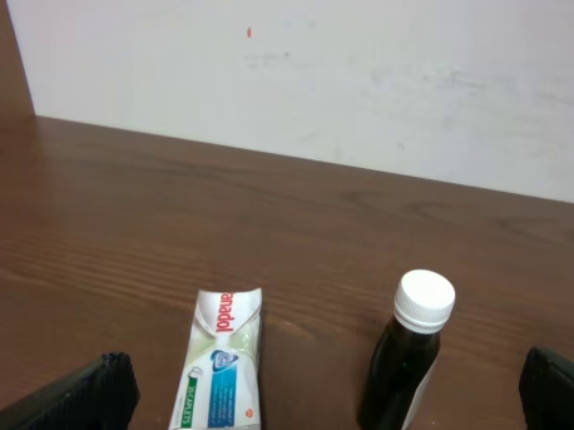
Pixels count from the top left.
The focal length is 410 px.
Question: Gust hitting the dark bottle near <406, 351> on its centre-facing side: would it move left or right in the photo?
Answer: Right.

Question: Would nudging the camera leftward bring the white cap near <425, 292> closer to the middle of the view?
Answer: No.

